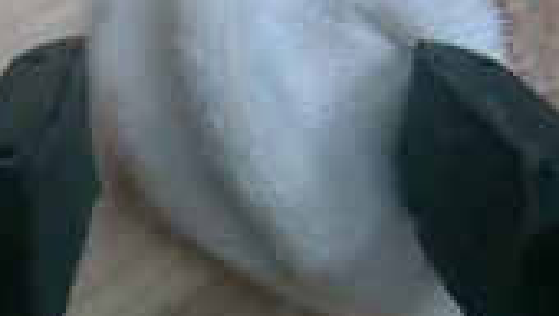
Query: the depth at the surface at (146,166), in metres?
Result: Roughly 0.099 m.
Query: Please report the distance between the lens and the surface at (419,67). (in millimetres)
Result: The depth is 98 mm.
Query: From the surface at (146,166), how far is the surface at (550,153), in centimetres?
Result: Around 5.1 cm, point to point.
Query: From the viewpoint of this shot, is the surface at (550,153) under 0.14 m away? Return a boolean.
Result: true
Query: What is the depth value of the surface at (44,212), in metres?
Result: Roughly 0.073 m.
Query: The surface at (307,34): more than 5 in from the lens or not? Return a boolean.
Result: false
